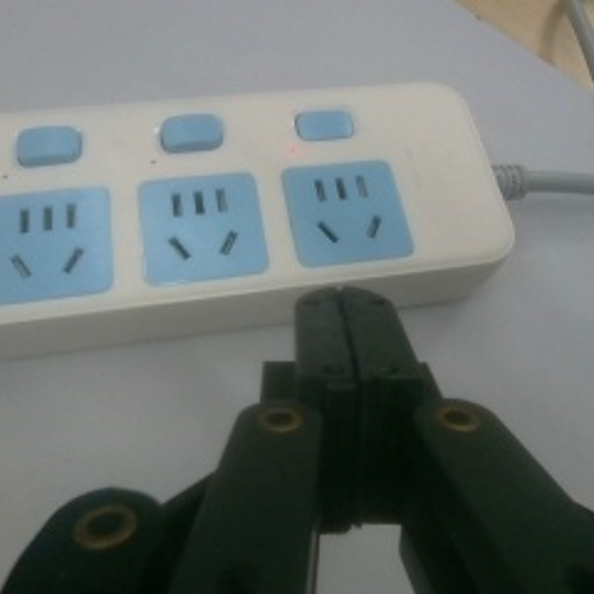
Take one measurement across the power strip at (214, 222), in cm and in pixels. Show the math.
Physical size: about 7.3 cm
Edge pixels: (204, 100), (223, 327)
Apparent size = sqrt((223 - 204)^2 + (327 - 100)^2) = 228 px
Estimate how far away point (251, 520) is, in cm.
5.4
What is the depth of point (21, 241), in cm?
14.7
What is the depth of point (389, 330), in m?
0.092
